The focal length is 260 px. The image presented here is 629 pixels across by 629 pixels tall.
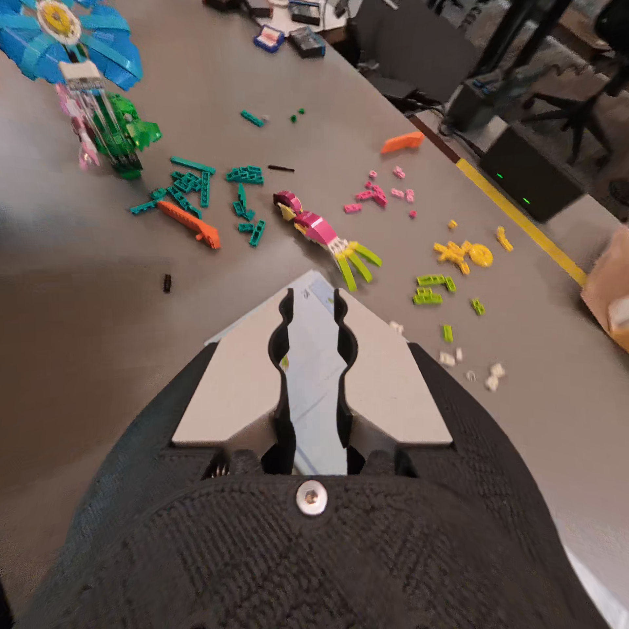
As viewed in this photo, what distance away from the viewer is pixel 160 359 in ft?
0.714

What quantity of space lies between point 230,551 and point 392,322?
242mm

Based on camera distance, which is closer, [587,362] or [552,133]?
[587,362]

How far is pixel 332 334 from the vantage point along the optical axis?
0.823ft

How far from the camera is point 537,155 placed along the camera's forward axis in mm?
336

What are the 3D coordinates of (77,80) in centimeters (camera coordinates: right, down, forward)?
(-17.4, -17.1, 19.3)

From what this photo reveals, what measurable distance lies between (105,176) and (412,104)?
0.460 meters

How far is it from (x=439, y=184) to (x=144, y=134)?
0.349 metres

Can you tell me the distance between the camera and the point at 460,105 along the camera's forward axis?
400 mm

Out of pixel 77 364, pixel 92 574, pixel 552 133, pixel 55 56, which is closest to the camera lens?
pixel 92 574

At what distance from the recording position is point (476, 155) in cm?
40.5

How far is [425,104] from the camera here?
1.511ft

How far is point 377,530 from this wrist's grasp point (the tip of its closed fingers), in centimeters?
11.9

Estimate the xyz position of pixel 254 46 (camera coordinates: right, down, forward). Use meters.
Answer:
(-0.092, -0.412, 0.406)

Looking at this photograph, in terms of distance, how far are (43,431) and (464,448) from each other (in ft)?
0.863

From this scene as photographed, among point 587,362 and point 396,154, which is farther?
point 396,154

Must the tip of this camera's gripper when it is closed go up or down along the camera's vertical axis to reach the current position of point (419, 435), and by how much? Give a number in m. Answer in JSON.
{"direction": "down", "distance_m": 0.043}

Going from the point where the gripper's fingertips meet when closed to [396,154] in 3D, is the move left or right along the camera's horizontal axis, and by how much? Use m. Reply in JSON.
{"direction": "right", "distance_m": 0.115}

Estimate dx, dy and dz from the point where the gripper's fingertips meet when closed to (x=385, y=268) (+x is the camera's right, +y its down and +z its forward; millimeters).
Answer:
(79, -37, 140)

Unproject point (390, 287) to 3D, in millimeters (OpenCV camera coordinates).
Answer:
(83, -29, 286)

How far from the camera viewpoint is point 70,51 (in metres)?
0.242

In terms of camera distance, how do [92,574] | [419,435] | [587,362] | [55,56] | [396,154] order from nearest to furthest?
[92,574], [419,435], [55,56], [587,362], [396,154]

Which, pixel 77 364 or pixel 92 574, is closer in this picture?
pixel 92 574

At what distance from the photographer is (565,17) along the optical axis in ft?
7.478

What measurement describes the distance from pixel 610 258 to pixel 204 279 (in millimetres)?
499

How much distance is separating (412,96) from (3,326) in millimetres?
618

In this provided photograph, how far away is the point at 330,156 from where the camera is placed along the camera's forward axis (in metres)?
0.345
